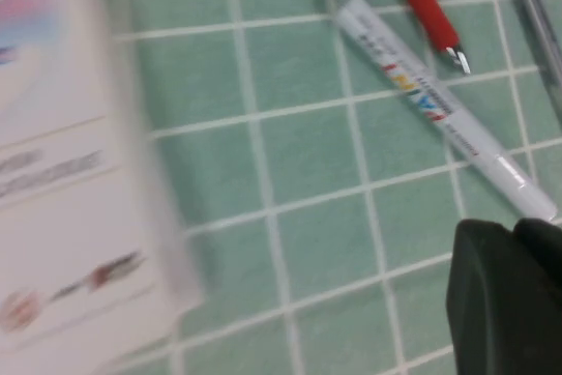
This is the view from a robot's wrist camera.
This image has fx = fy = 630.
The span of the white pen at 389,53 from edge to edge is 13 mm.
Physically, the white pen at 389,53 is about 127 mm in length.
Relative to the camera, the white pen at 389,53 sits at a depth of 252 mm.
